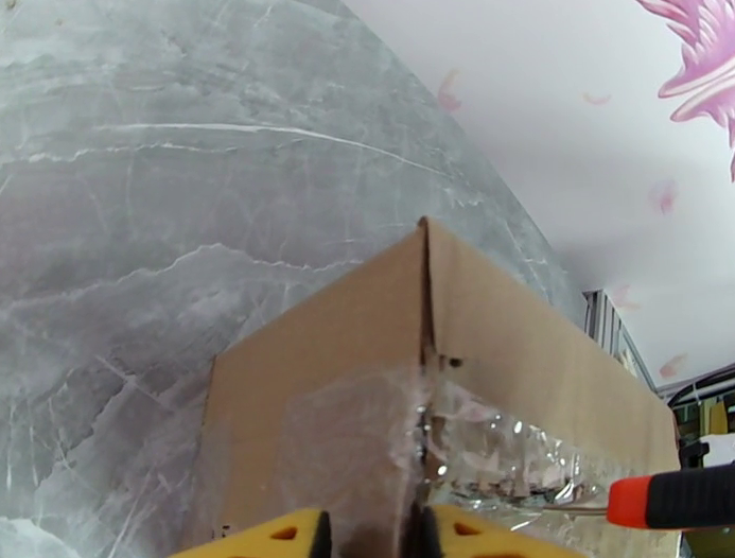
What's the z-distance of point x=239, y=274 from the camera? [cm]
25.8
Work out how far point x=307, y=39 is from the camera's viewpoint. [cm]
38.1
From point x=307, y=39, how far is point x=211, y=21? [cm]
10.1
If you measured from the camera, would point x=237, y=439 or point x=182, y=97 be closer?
point x=237, y=439
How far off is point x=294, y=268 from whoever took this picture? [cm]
28.5
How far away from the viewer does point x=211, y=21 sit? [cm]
31.2
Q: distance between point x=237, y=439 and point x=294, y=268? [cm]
13.9
